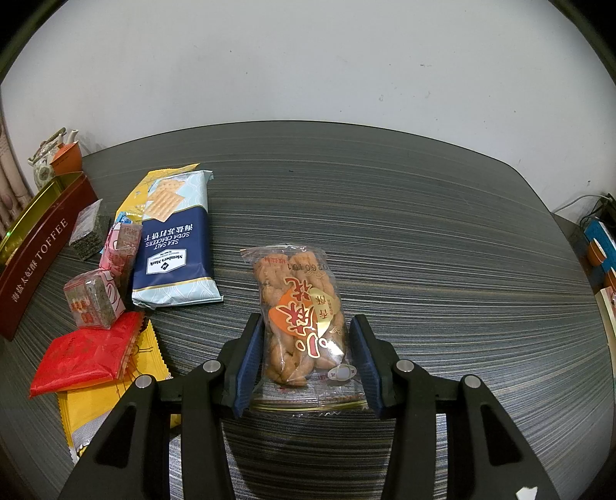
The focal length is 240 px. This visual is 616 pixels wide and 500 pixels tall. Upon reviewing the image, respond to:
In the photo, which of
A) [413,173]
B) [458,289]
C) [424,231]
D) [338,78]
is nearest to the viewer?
[458,289]

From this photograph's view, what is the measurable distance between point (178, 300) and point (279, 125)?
0.318m

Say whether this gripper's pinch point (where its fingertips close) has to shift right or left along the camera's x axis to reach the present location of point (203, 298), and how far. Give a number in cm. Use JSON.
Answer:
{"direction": "left", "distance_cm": 6.4}

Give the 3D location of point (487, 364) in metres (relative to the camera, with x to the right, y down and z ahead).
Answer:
(0.118, 0.066, 0.113)

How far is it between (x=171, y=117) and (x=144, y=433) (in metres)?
0.494

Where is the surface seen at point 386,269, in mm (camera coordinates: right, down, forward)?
(55, 4, 160)

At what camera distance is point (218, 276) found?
0.507ft

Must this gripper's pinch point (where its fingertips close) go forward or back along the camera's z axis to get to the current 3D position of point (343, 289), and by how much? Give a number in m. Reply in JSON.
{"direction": "forward", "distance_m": 0.021}

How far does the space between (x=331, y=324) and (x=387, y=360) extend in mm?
37

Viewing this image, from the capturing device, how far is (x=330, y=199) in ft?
0.683

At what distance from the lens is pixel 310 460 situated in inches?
3.41

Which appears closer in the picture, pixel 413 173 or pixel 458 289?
pixel 458 289

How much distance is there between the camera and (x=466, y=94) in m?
0.256

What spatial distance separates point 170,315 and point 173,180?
115mm

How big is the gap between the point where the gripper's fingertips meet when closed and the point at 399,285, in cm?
6.8

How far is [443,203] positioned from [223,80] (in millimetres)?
379

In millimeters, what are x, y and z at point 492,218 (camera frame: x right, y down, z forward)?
(208, -50, 207)

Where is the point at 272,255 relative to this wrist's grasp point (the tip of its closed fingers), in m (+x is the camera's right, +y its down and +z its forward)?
(-0.021, -0.041, 0.006)

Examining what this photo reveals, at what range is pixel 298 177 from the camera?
23.1cm

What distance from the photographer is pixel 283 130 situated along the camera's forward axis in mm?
321

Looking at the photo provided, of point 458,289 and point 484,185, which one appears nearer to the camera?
point 458,289

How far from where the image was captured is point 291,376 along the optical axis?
0.097 m

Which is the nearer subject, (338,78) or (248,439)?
(248,439)

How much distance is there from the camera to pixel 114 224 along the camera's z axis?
122mm

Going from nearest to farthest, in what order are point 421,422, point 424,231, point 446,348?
point 421,422, point 446,348, point 424,231

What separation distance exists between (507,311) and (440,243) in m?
0.082

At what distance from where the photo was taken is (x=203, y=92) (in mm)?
308
